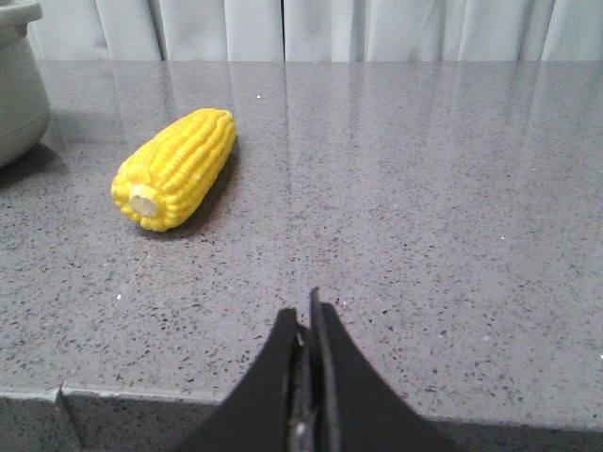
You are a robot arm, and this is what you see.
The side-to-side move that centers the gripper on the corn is 8.2 cm to the left.
